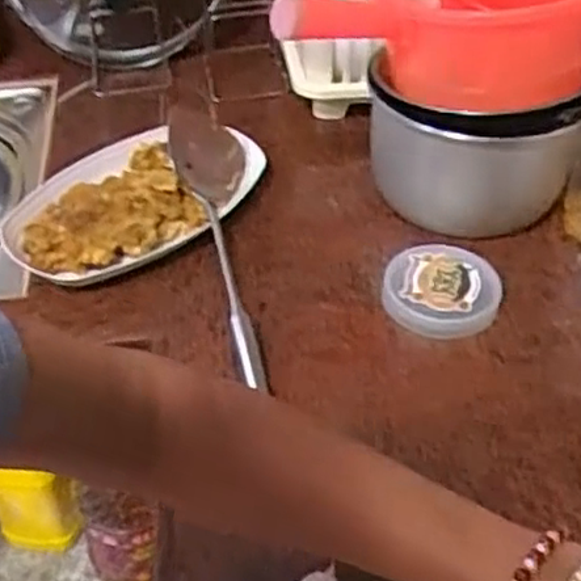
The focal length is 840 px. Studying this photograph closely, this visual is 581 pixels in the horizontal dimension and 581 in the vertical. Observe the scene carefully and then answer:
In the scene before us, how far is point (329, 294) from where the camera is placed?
80.6 centimetres

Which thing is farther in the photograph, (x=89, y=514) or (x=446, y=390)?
(x=89, y=514)

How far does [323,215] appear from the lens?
911 millimetres

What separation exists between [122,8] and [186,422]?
77.3 cm

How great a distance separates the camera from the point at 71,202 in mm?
828

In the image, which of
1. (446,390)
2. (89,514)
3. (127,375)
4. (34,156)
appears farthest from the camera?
(89,514)

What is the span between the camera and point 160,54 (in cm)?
102.9

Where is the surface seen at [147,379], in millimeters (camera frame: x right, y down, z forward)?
(-67, 41, 386)

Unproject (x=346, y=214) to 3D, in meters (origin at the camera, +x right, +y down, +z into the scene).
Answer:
(0.060, -0.082, 0.907)

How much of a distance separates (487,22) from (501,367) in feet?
0.951

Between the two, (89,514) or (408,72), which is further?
(89,514)

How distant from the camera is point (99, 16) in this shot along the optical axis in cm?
100.0

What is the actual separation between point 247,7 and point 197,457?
2.513 ft

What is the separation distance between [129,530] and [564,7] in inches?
33.44

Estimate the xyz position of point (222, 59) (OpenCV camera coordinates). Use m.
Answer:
(-0.086, -0.290, 1.044)

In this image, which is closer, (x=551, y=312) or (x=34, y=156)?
(x=551, y=312)

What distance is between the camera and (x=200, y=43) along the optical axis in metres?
1.037

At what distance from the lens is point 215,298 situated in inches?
30.57

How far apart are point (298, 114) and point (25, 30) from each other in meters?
0.366

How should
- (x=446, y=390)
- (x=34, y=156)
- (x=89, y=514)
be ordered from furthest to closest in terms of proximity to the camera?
1. (x=89, y=514)
2. (x=34, y=156)
3. (x=446, y=390)

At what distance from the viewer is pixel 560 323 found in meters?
0.768

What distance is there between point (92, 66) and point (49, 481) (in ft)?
1.985

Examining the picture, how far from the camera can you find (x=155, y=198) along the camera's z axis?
0.820 m
